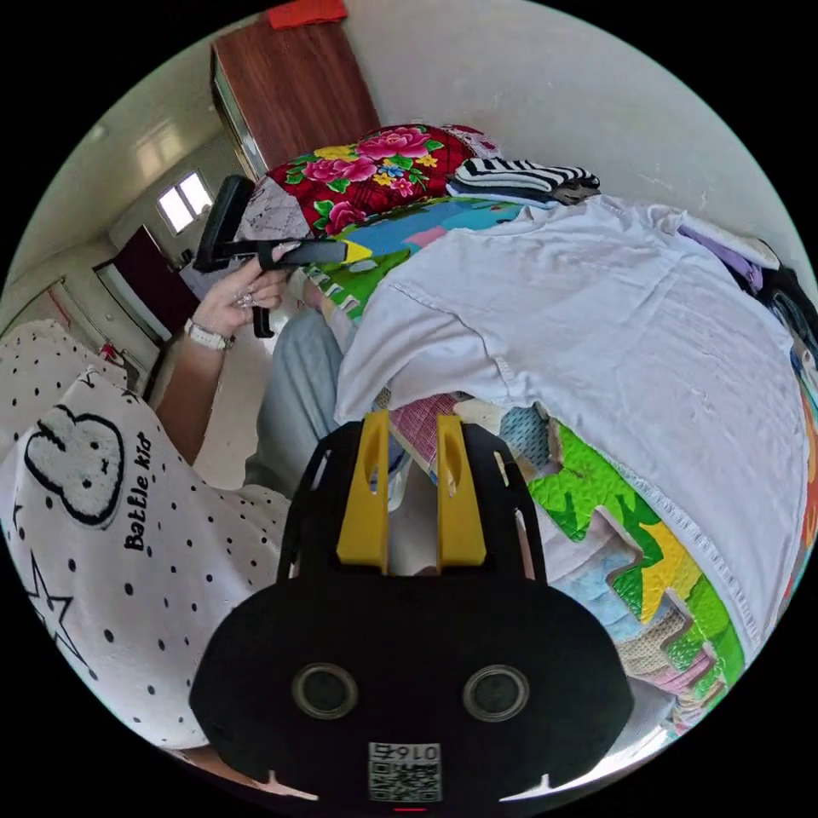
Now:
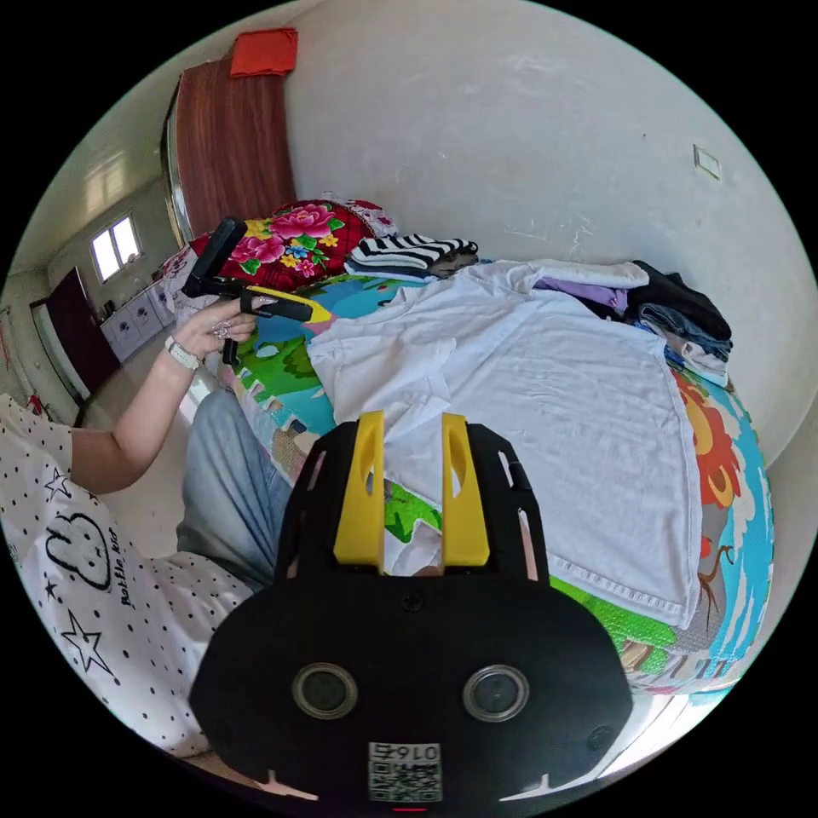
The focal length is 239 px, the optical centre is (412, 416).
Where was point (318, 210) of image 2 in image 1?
[410, 132]
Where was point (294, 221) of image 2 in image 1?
[384, 144]
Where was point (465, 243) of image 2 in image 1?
[588, 173]
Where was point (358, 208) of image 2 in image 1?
[456, 131]
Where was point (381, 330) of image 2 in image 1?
[511, 242]
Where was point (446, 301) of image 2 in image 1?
[580, 226]
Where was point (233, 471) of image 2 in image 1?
[318, 399]
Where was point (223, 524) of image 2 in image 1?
[297, 458]
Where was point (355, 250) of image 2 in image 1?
[460, 169]
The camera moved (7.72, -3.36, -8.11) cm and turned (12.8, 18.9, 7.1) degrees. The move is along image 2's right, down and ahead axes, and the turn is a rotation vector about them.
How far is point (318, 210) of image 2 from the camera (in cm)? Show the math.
Same point in image 1: (410, 132)
Lens distortion: too large to triangulate
Depth ≈ 80.0 cm
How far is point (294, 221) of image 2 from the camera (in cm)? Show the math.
Same point in image 1: (384, 144)
Lens distortion: too large to triangulate
Depth ≈ 76.3 cm
